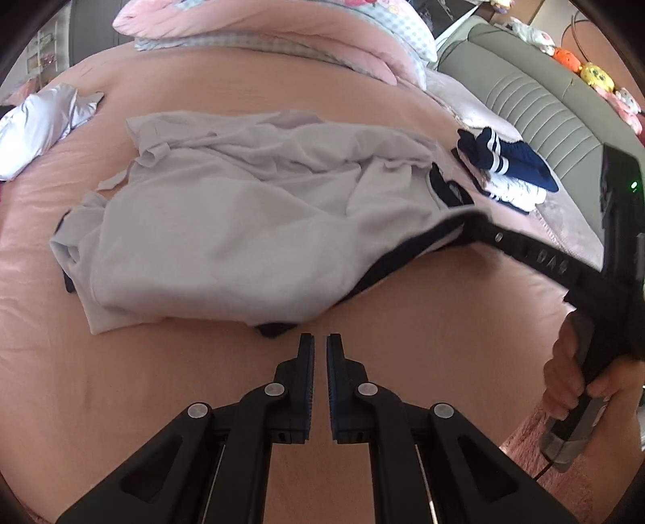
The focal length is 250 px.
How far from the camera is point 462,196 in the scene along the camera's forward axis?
0.234 meters

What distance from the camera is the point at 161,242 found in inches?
4.49

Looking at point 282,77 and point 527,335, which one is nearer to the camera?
point 527,335

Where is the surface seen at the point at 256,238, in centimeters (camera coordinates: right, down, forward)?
(-3.4, -2.0, 13.2)

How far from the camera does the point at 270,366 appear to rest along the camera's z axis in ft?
0.421

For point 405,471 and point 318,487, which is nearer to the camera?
point 405,471

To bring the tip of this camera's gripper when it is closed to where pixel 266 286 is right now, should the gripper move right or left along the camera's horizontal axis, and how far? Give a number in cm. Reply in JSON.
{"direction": "left", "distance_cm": 2.6}

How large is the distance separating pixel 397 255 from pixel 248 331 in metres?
0.107

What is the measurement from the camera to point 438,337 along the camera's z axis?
169 millimetres

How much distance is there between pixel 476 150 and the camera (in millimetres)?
312

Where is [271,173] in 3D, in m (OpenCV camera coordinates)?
(-0.036, -0.077, 0.173)

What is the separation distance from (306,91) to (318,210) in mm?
312

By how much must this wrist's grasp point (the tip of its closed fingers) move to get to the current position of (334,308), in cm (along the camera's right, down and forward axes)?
(1.0, -1.4, 2.5)

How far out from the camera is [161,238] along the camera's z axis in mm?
115

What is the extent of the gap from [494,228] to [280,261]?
0.192m

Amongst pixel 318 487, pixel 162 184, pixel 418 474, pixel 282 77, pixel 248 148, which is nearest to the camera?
pixel 418 474

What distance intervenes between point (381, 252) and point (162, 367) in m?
0.150

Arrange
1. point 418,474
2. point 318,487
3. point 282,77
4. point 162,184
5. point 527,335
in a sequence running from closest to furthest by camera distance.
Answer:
1. point 418,474
2. point 318,487
3. point 162,184
4. point 527,335
5. point 282,77

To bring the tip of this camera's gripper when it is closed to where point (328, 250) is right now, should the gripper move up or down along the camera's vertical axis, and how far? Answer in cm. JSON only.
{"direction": "up", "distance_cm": 4.9}

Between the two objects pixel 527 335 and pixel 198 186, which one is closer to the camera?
pixel 198 186

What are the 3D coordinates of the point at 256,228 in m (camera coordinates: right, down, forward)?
(-0.035, -0.026, 0.135)

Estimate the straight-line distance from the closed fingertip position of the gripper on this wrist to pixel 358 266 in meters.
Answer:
0.049

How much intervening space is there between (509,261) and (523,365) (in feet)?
0.462

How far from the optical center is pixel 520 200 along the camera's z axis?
0.327 meters

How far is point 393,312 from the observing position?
168 mm

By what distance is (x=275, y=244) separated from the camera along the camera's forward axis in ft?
0.436

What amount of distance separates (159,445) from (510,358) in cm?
27.3
